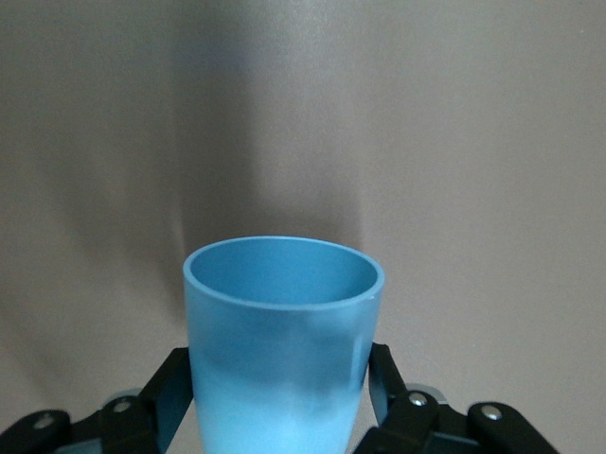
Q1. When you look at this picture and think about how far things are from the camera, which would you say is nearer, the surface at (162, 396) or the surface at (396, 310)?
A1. the surface at (162, 396)

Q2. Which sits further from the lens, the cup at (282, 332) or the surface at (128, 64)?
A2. the surface at (128, 64)

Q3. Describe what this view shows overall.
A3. A light blue, open-topped cup sits between two black gripper fingers with visible metal screws. Behind it is a plain greyish surface with soft shadows across it.

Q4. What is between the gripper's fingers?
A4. A light blue cup

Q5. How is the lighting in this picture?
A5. Dim and uneven, with soft shadows

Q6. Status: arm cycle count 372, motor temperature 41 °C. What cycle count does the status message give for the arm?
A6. The arm cycle count is 372.

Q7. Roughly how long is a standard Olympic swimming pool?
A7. 50 metres

